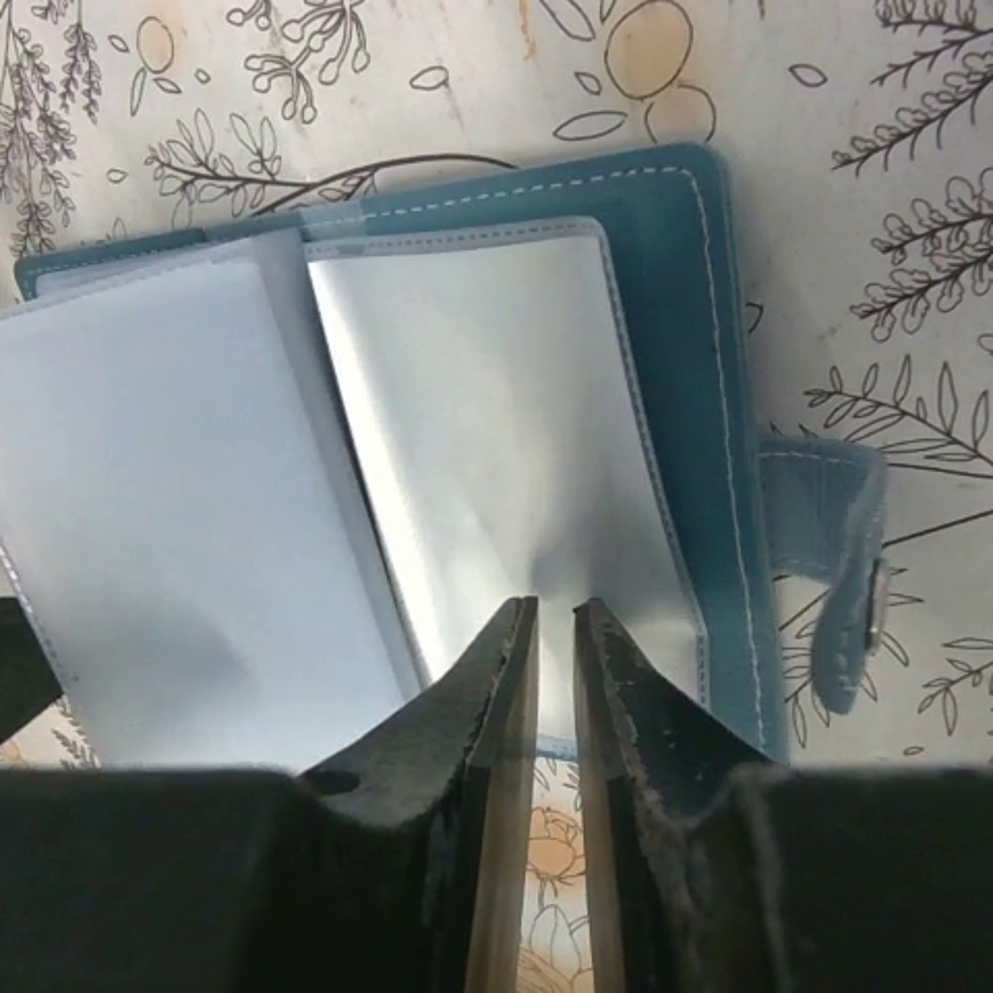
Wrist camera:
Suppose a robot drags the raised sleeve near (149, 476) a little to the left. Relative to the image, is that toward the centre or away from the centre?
away from the centre
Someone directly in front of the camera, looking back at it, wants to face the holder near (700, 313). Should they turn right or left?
left
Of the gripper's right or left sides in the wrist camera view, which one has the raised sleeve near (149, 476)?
left
